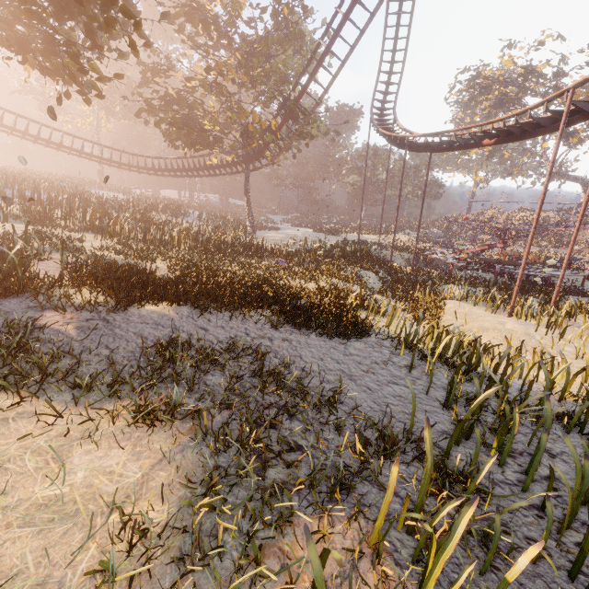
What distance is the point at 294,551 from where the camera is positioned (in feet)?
8.57

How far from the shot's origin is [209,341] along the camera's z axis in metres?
6.23

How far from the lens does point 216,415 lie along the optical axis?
4.11m

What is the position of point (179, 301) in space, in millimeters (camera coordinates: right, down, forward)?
(-3137, 189, 8062)

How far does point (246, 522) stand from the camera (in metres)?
2.79

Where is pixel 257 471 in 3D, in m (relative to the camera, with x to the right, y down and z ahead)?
(-0.42, 2.02, 3.35)

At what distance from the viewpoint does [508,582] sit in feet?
7.28

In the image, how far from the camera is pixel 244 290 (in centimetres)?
988

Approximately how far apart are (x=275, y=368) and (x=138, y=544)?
3.12 m

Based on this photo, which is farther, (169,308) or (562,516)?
(169,308)

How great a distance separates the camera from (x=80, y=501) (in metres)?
2.70

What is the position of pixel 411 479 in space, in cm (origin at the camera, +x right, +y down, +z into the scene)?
(144, 227, 361)

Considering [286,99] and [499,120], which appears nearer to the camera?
[499,120]

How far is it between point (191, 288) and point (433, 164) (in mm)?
78923

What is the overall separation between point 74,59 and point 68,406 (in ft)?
36.5

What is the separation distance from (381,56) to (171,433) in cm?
3488

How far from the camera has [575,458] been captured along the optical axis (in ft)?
10.3

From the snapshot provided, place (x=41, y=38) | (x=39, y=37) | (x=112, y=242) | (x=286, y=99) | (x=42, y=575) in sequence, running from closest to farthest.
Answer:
(x=42, y=575) → (x=41, y=38) → (x=39, y=37) → (x=112, y=242) → (x=286, y=99)

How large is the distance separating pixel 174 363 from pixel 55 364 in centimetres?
168

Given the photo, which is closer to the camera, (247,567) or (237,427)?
(247,567)

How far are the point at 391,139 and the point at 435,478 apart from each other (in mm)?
24765

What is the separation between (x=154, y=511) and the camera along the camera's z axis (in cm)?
271

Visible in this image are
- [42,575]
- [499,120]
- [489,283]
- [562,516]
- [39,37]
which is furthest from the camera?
[489,283]
